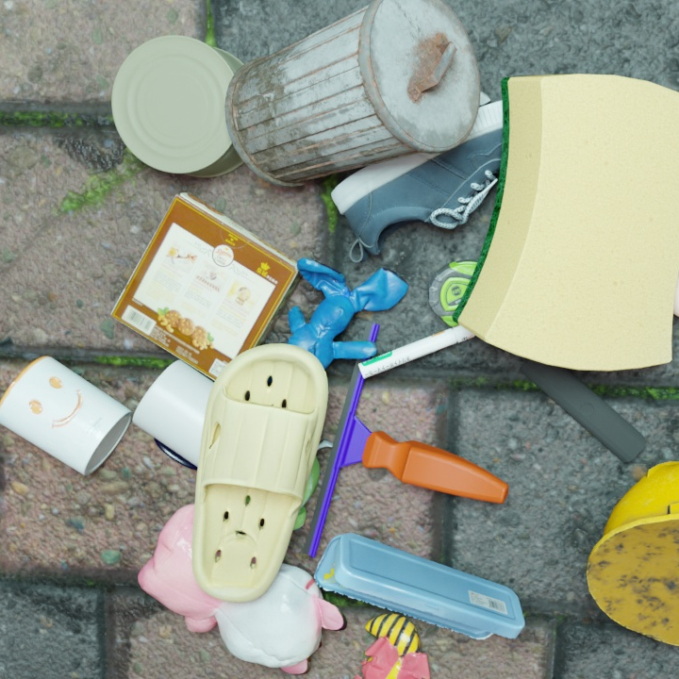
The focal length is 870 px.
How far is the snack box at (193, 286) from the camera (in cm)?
87.5
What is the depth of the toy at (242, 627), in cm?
90.4
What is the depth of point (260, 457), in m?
0.770
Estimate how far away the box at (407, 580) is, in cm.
87.5
